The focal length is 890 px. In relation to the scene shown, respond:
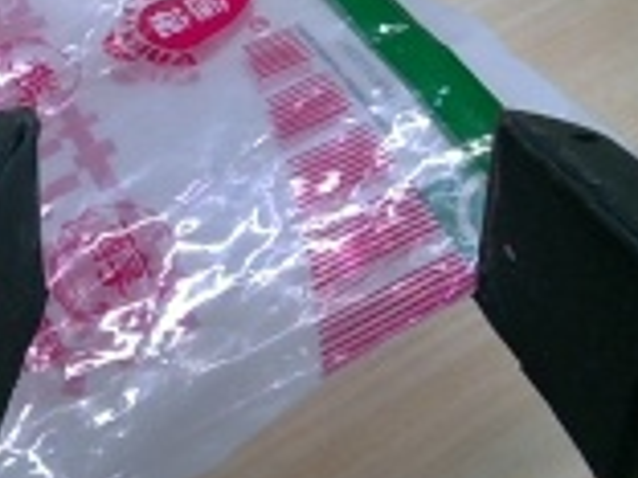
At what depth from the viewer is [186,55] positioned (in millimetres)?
156

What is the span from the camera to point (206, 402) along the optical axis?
0.415 ft

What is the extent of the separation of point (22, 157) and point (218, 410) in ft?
0.165

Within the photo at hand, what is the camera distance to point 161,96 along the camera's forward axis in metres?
0.151

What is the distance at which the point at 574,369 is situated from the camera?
9.3 cm

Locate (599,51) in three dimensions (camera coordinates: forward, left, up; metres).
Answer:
(0.219, -0.066, 0.045)

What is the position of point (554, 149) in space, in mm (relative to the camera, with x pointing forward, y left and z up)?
(97, -24, 10)

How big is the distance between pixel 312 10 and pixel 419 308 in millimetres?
61

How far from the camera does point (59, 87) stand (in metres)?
0.153

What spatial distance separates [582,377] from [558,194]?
0.018m

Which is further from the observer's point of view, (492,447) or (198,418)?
(492,447)

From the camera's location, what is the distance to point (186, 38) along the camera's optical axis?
0.158 m

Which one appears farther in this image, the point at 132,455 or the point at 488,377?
the point at 488,377

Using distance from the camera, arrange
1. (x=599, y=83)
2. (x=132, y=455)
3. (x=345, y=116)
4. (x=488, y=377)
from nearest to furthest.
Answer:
1. (x=132, y=455)
2. (x=345, y=116)
3. (x=488, y=377)
4. (x=599, y=83)

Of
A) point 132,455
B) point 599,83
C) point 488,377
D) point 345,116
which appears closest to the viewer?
point 132,455

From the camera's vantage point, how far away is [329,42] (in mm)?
157

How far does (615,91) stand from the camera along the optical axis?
212 mm

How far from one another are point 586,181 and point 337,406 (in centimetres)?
8.2

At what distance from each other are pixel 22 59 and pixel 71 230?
38 millimetres

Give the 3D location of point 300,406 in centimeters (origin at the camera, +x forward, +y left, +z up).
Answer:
(16.0, 0.4, -2.9)

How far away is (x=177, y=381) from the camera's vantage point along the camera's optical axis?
12.8cm

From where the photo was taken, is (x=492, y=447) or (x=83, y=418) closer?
(x=83, y=418)
